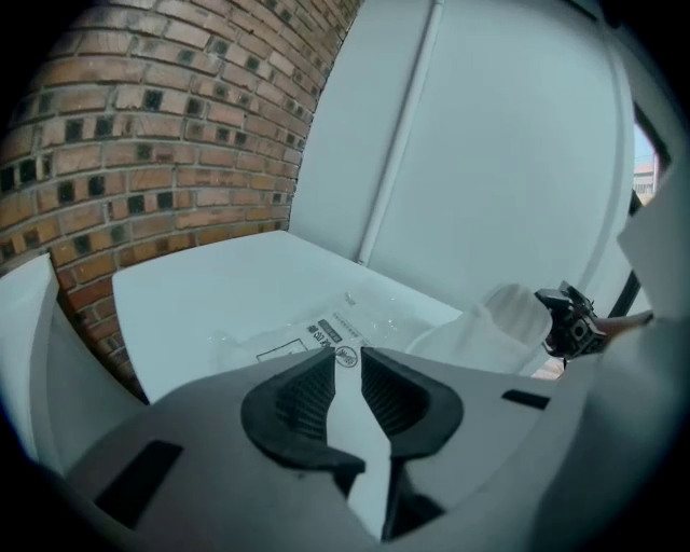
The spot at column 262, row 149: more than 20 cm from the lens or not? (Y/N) Y
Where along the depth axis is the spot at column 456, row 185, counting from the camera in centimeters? In camera coordinates, the spot at column 456, row 185 has a depth of 43.4 cm.
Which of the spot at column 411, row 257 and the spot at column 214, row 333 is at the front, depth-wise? Of the spot at column 214, row 333 and the spot at column 411, row 257, the one nearer the lens is the spot at column 214, row 333.
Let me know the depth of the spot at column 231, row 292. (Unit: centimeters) The photo places the spot at column 231, row 292 at a depth of 28.4 cm.
